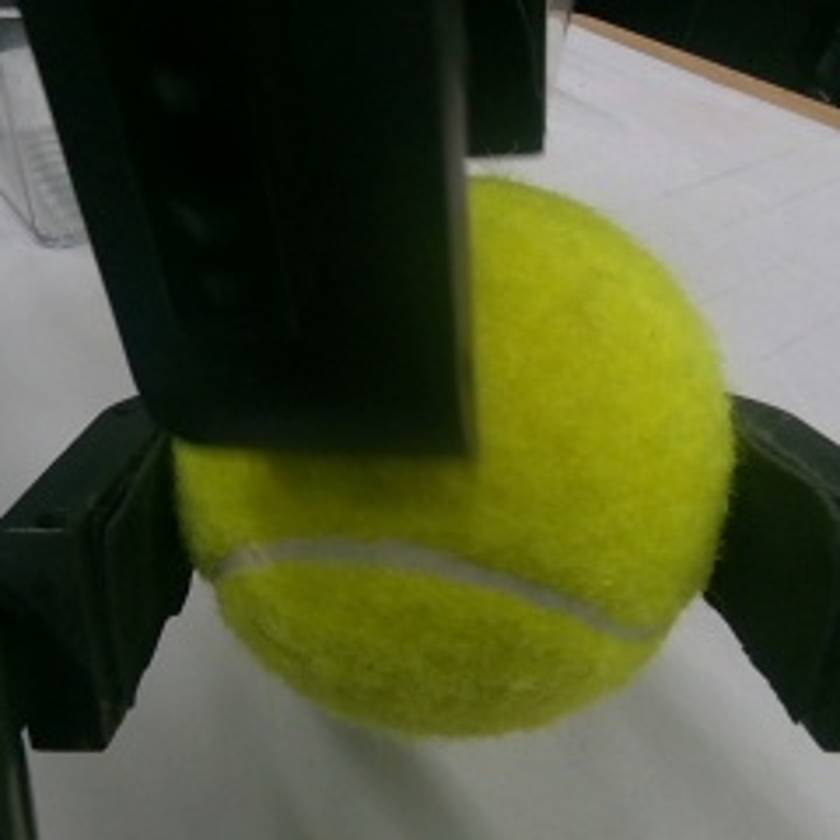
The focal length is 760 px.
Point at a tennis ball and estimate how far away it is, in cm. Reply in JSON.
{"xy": [456, 589], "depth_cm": 6.0}
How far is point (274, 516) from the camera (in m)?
0.062
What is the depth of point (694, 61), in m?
0.472
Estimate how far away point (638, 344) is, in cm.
6.1
